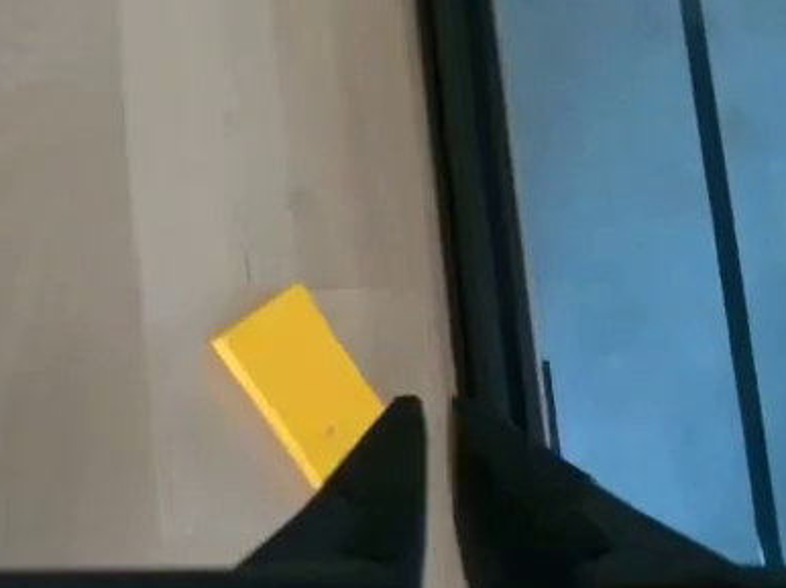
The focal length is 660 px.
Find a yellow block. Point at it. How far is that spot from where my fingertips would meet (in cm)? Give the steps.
Where the fingertips would meet: at (437, 439), depth ≈ 10.9 cm
Yellow block: at (286, 359), depth ≈ 18.8 cm
Ahead = object depth - fingertip depth = 18.8 - 10.9 = 7.9 cm
Right of the fingertips ≈ -3.6 cm
Down from the fingertips ≈ -0.9 cm
Total distance = √(ahead² + right² + down²) = √(7.9² + (-3.6)² + (-0.9)²) = 8.7 cm
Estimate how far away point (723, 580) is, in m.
0.036
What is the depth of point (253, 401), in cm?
19.3
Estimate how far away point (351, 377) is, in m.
0.194
